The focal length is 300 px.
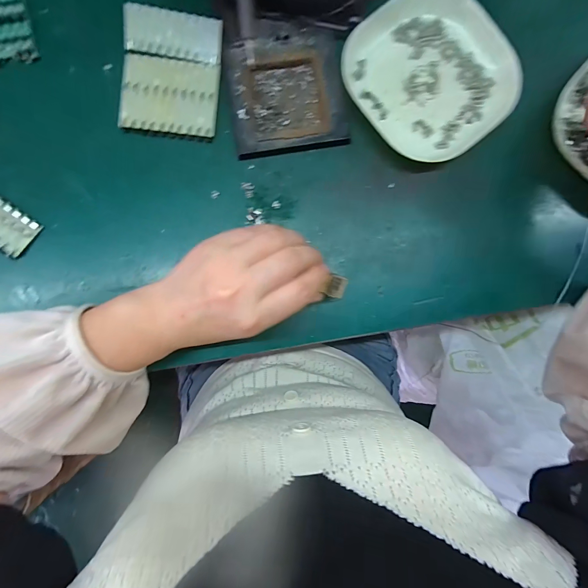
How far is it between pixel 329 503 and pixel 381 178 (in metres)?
0.26

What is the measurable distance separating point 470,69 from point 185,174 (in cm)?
28.5

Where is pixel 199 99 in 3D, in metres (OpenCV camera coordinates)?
(-0.084, -0.173, 0.270)

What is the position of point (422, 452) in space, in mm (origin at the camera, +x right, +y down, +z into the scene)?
(96, 118, 225)

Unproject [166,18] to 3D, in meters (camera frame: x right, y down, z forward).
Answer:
(-0.109, -0.236, 0.260)

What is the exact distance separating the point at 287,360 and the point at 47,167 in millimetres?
299

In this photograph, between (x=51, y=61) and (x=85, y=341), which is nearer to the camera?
(x=85, y=341)

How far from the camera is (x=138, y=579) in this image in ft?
0.53

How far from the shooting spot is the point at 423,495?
0.20 m

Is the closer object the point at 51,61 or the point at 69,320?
the point at 69,320

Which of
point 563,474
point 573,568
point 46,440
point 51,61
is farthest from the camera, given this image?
point 51,61

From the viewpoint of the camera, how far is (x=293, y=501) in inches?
7.71

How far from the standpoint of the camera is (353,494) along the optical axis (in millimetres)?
200

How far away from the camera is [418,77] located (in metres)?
0.28

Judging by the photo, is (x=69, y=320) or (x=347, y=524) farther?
(x=69, y=320)

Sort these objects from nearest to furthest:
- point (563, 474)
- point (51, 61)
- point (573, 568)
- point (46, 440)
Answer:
point (573, 568) < point (46, 440) < point (563, 474) < point (51, 61)

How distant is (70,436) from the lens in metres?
0.21

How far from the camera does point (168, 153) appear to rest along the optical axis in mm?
271

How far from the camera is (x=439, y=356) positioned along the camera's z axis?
0.66 meters

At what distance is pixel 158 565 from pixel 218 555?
0.104ft

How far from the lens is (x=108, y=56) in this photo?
0.27 metres

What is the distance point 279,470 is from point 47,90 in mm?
366
